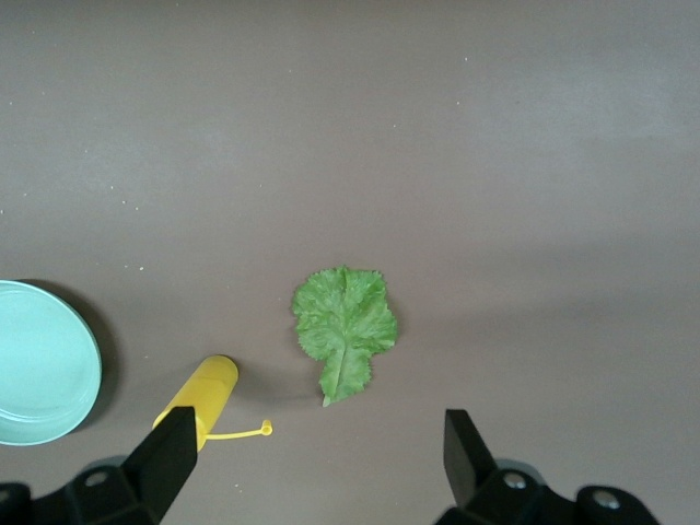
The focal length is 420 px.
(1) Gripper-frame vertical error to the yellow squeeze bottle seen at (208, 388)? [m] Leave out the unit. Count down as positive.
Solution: 0.097
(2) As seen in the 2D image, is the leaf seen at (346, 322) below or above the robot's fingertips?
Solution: Above
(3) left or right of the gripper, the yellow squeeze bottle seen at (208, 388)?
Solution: left
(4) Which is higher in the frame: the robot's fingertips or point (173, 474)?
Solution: The robot's fingertips
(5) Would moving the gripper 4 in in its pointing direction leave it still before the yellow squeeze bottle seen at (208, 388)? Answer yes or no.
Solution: Yes
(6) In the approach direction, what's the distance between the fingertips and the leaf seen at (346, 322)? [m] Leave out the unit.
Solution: 0.325
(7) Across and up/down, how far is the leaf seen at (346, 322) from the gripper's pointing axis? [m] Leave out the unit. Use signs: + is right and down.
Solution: (0.006, 0.045)
